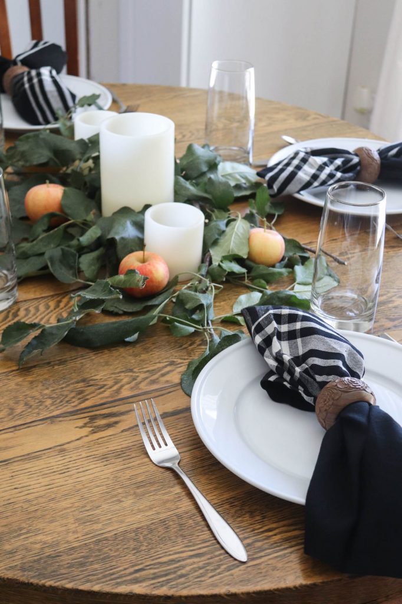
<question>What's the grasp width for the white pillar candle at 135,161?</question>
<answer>Roughly 8.8 cm.</answer>
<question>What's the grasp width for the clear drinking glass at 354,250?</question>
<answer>Roughly 6.9 cm.</answer>
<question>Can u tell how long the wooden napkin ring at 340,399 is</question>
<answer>Roughly 5.1 cm.</answer>
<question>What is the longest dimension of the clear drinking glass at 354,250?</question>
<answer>Roughly 15.2 cm.</answer>
